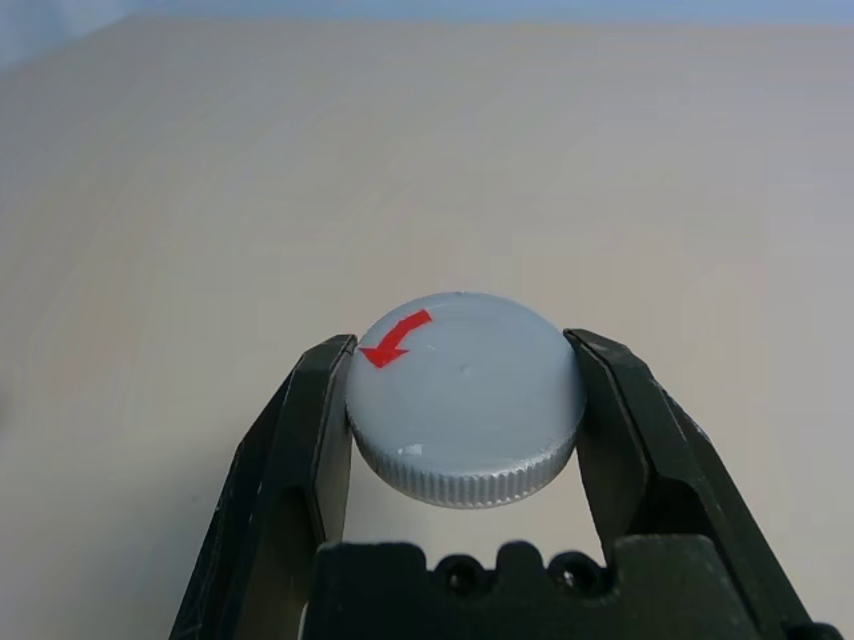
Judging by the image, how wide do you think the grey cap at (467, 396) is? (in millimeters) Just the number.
48
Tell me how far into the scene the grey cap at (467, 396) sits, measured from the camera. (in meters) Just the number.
0.106
